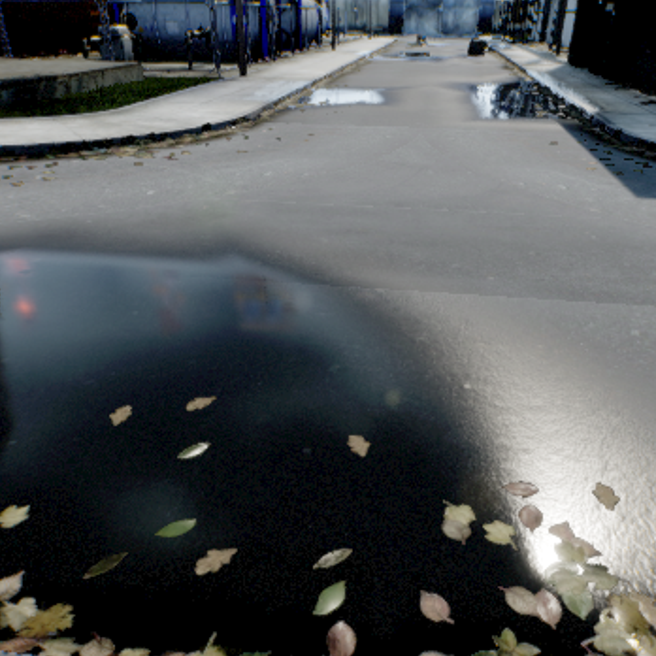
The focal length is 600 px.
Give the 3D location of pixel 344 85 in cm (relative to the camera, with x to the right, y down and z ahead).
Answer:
(60, -807, 2056)

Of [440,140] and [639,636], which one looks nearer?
[639,636]

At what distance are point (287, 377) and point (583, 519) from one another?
2000 mm

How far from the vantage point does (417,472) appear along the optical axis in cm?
314

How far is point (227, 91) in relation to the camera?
1715cm

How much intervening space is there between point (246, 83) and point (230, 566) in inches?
732

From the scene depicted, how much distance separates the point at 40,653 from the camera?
222cm

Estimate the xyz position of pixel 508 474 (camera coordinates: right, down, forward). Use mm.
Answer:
(958, 773, 3113)

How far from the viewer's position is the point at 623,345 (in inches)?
171

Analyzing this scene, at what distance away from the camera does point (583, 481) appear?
120 inches

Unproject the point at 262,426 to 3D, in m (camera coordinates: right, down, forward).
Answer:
(-0.37, 0.58, 3.52)

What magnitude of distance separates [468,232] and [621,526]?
14.6 ft

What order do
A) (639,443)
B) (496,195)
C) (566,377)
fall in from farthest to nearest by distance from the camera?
(496,195) > (566,377) > (639,443)

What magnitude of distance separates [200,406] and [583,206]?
19.8ft

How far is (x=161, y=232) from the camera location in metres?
6.73

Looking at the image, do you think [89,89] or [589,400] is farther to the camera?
[89,89]

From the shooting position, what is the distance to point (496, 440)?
338 cm

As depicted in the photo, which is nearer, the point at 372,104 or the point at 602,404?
the point at 602,404

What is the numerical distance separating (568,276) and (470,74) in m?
22.4

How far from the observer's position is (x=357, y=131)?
12692 mm

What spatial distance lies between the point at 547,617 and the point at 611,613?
0.27m

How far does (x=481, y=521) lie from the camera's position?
2816mm

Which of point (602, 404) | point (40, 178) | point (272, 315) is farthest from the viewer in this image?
point (40, 178)
